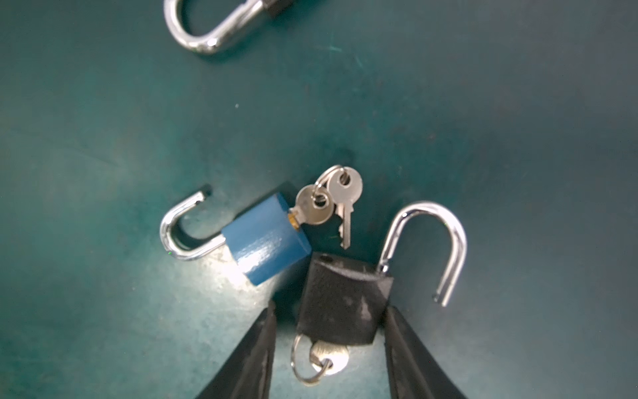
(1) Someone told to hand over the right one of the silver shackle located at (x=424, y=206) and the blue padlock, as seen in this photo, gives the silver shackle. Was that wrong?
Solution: no
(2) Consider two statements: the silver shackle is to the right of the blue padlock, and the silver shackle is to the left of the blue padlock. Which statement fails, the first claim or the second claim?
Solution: the second claim
